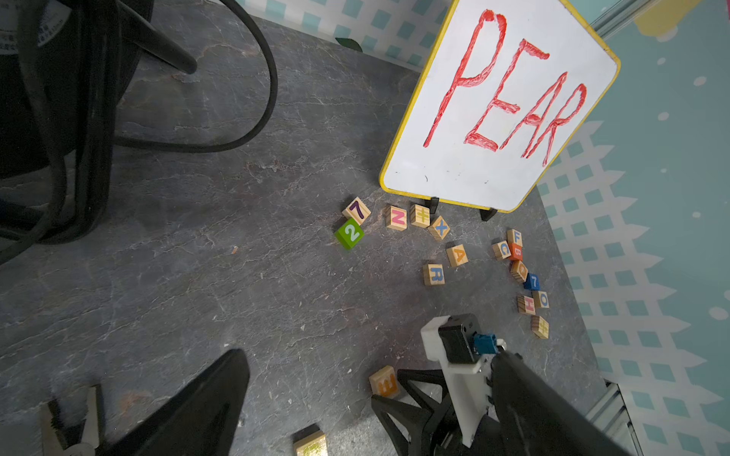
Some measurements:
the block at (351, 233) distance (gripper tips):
9.8 in
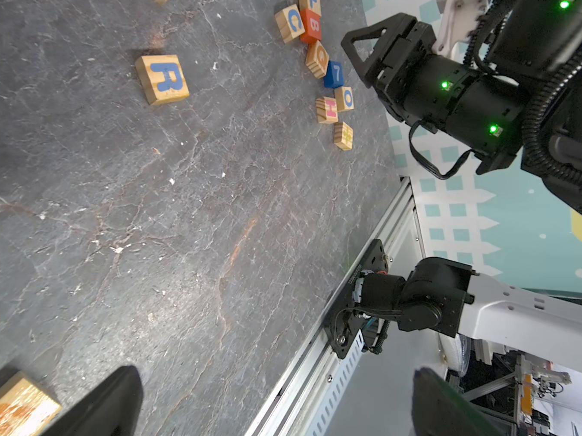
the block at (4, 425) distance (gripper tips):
6.3 in
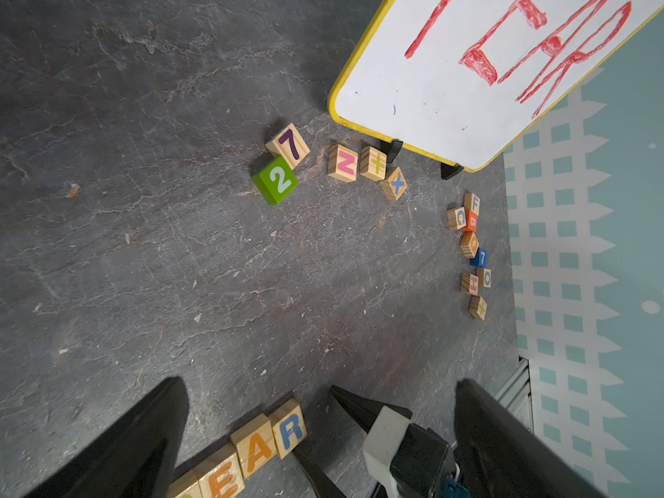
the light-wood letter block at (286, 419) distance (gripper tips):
7.3 in
